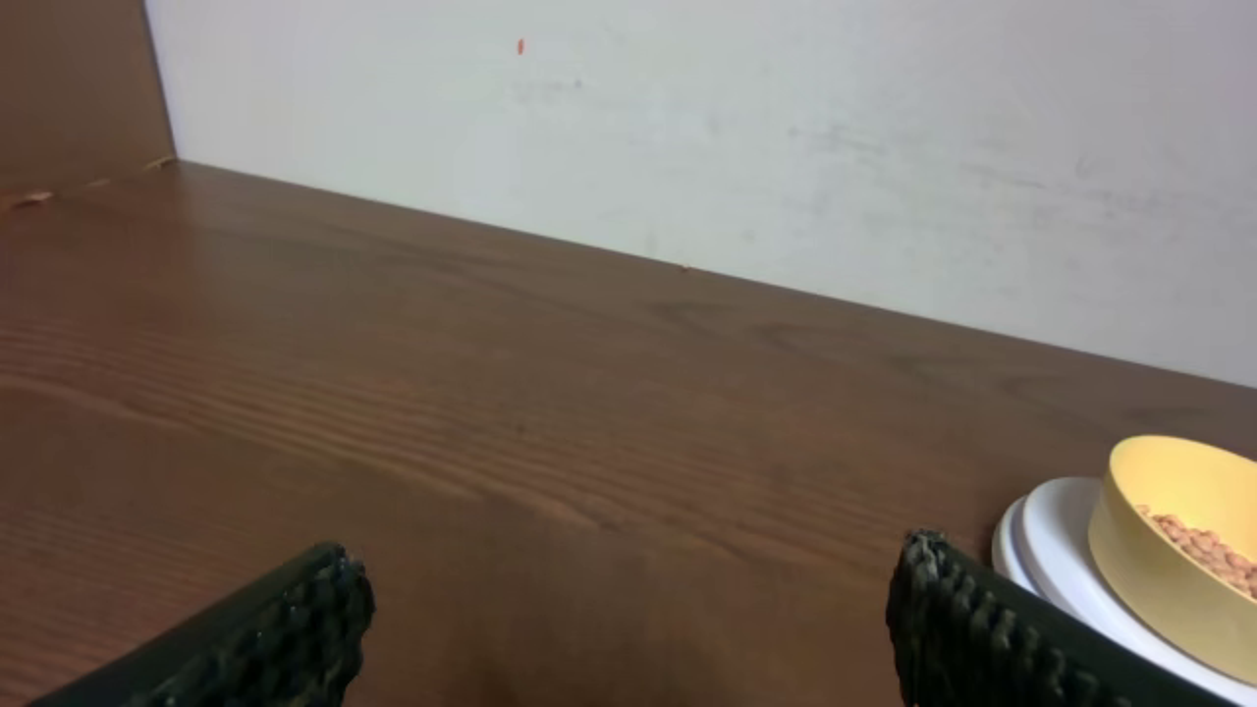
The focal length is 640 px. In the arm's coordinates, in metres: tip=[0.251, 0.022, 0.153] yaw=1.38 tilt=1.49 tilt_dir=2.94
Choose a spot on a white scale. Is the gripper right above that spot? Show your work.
White scale: at (1041, 552)
Where the gripper would land: below the image
Offset right in the image ≈ 0.224 m
Offset up in the image ≈ 0.152 m
Image right, in the arm's axes = (cos(yaw), sin(yaw)) = (cos(1.38), sin(1.38)) = (0.190, 0.982)
Image up, in the arm's axes = (-sin(yaw), cos(yaw)) = (-0.982, 0.190)
Move = offset right · image right + offset up · image up = 0.224 · (0.190, 0.982) + 0.152 · (-0.982, 0.190) = (-0.107, 0.249) m
Target = tip + move = (0.251, 0.022) + (-0.107, 0.249) = (0.144, 0.271) m
Distance to move = √((-0.107)² + 0.249²) = 0.271 m
Lined up (within 0.02 m)? 0.271 ≥ 0.02, so no
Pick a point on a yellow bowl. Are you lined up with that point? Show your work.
Yellow bowl: at (1189, 480)
Where the gripper would land: below the image
Offset right in the image ≈ 0.304 m
Offset up in the image ≈ 0.182 m
Image right, in the arm's axes = (cos(yaw), sin(yaw)) = (cos(1.38), sin(1.38)) = (0.190, 0.982)
Image up, in the arm's axes = (-sin(yaw), cos(yaw)) = (-0.982, 0.190)
Move = offset right · image right + offset up · image up = 0.304 · (0.190, 0.982) + 0.182 · (-0.982, 0.190) = (-0.121, 0.333) m
Target = tip + move = (0.251, 0.022) + (-0.121, 0.333) = (0.130, 0.355) m
Distance to move = √((-0.121)² + 0.333²) = 0.354 m
Lined up (within 0.02 m)? 0.354 ≥ 0.02, so no
